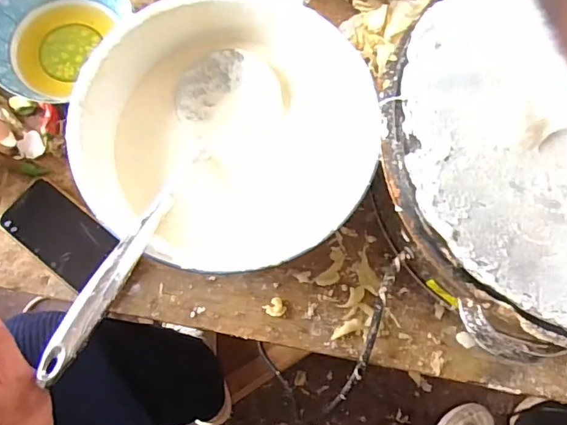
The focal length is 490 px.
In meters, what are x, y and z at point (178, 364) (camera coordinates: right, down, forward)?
(-0.142, 0.206, 0.654)

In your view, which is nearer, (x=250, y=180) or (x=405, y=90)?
(x=405, y=90)

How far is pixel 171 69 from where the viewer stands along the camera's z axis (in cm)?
54.3

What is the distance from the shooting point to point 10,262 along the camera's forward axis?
0.544 meters

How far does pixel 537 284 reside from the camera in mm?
389

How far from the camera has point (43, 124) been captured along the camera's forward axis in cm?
58.2

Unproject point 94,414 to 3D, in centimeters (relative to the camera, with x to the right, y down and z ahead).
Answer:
(-16.4, 17.6, 41.7)

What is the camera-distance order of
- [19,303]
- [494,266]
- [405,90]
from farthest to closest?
[19,303], [405,90], [494,266]

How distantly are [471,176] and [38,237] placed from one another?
0.454 metres

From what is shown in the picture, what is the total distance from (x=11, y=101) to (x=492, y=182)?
54.5cm

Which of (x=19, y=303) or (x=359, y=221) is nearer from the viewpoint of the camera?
(x=359, y=221)

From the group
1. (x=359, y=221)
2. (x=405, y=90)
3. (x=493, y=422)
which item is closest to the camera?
(x=405, y=90)

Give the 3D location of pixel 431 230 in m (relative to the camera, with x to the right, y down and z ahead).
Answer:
(0.123, 0.015, 0.407)

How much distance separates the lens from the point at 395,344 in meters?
0.518

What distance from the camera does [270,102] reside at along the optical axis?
55.5cm

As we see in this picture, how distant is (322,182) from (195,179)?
0.136 metres

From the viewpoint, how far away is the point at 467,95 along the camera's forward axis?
0.438 m

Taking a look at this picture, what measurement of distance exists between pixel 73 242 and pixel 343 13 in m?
0.436

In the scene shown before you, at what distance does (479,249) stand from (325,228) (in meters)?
0.133

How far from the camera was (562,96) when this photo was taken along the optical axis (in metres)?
0.425

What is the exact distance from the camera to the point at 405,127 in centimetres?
43.2

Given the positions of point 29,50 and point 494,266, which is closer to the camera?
point 494,266

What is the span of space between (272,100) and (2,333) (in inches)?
13.72
